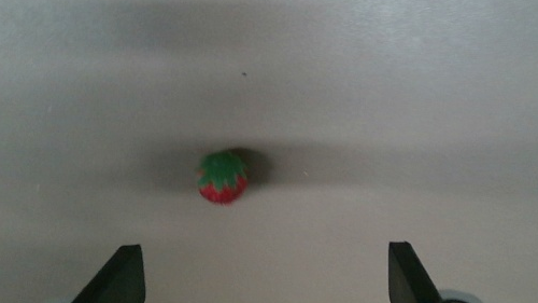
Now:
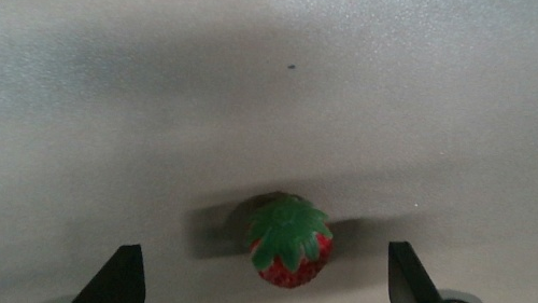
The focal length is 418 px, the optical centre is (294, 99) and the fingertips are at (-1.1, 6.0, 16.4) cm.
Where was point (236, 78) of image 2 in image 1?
[211, 49]
